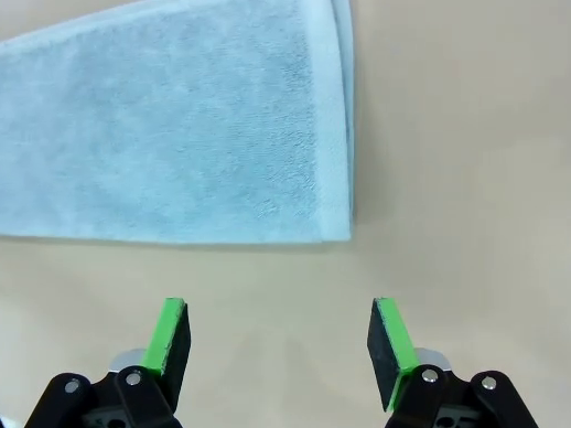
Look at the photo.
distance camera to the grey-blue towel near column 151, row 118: 25.5 centimeters
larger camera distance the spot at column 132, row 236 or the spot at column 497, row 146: The spot at column 132, row 236
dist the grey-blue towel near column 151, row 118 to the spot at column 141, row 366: 19.4 centimeters
